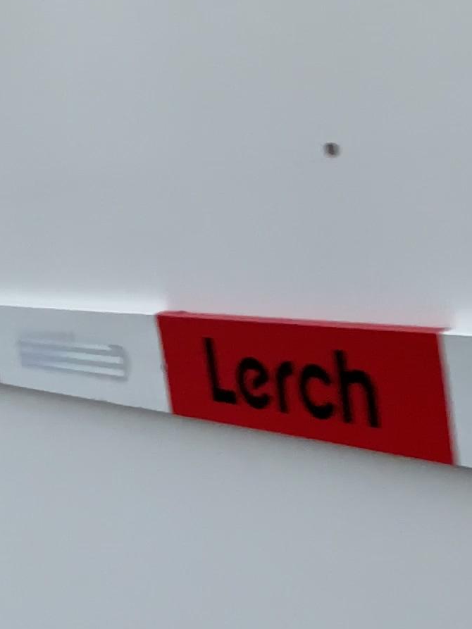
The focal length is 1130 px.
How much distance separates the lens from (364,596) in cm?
140

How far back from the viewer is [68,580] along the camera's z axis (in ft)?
6.47

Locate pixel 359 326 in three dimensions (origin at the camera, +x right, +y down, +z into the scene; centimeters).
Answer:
(14, 1, 129)

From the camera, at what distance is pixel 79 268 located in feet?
5.69

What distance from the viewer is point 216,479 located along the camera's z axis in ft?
5.20

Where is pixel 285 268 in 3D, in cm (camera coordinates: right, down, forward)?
(6, -6, 138)

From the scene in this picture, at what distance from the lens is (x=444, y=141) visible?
1.16 m

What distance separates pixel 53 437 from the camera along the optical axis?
6.25 ft

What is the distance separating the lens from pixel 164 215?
1.54 meters

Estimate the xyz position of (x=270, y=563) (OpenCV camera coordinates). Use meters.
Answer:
(0.05, 0.34, 1.53)

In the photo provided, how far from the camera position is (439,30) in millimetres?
1132

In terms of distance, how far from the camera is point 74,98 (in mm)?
1646
